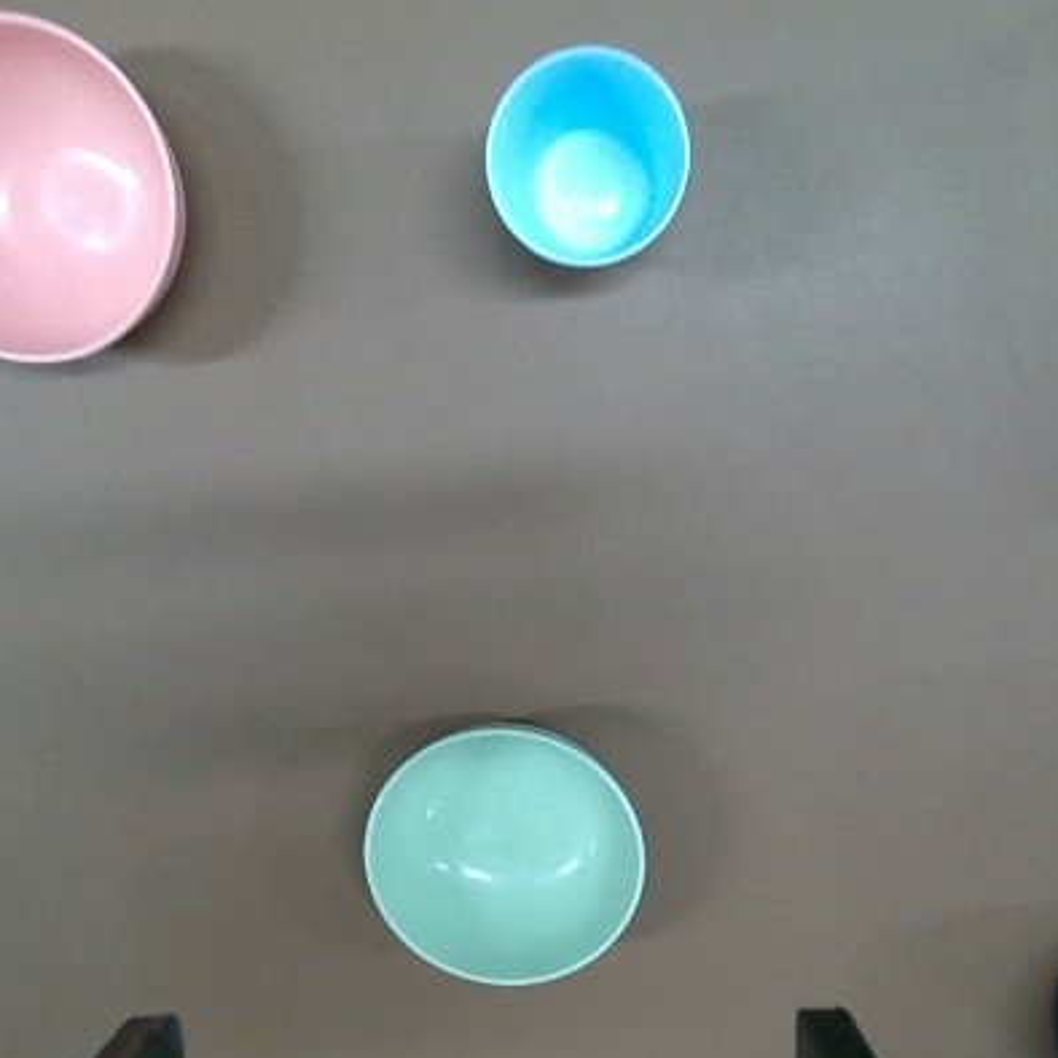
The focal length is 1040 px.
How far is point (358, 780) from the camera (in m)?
0.55
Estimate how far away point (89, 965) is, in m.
0.59
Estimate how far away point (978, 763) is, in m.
0.53
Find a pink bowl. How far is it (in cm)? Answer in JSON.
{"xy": [22, 200], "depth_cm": 46.4}
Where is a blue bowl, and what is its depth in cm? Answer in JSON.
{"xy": [589, 151], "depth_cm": 45.0}
